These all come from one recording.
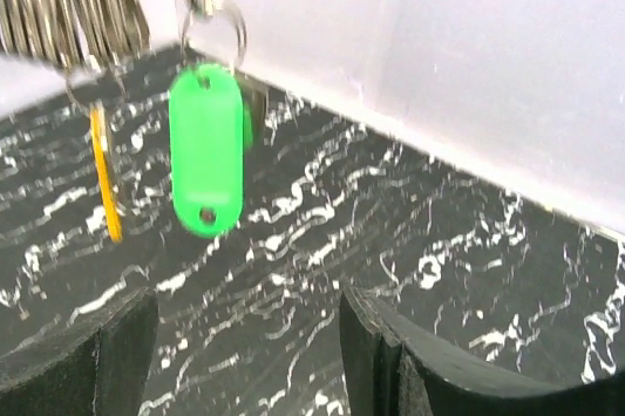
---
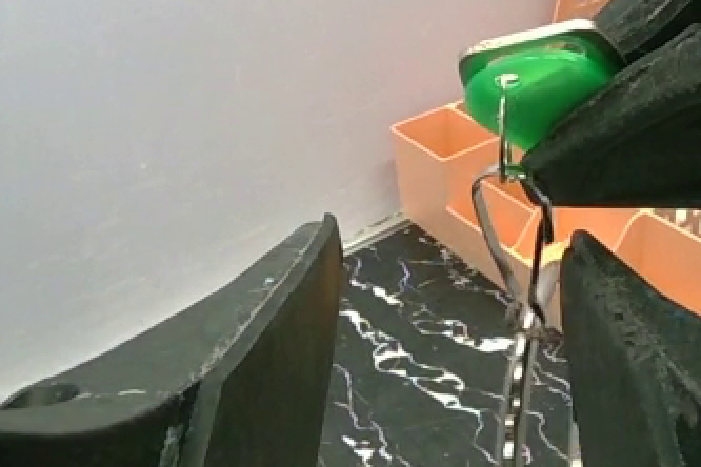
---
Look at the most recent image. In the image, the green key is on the right.
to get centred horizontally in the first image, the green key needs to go right.
